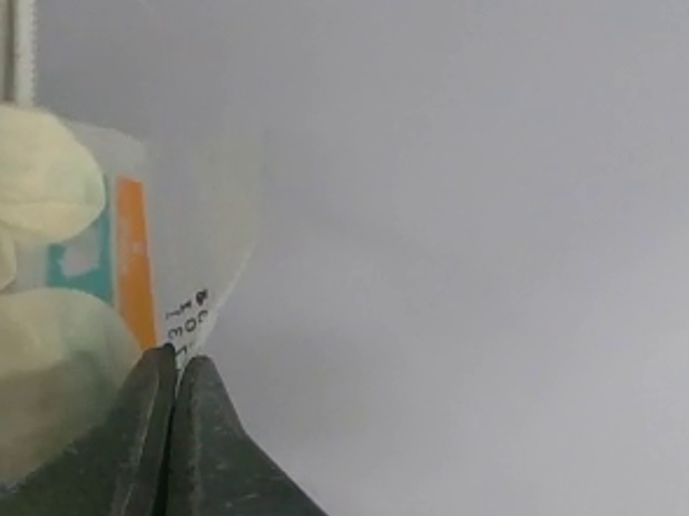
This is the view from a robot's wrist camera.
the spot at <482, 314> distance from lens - 45.5 centimetres.
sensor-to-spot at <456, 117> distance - 43.0 centimetres.
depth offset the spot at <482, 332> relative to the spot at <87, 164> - 29.6 centimetres.
